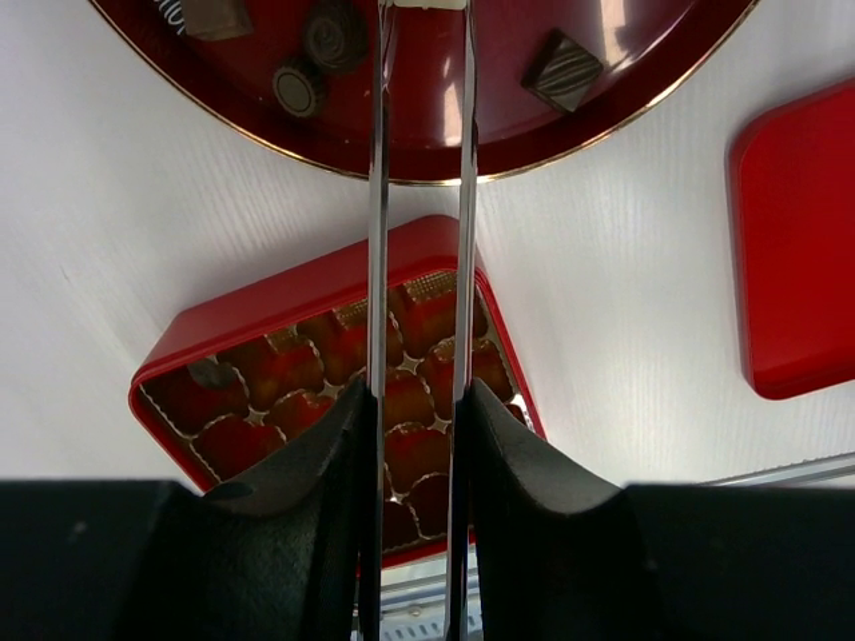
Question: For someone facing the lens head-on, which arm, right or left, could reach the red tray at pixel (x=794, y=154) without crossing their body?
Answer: left

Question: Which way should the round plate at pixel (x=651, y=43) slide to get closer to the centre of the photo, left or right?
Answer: left

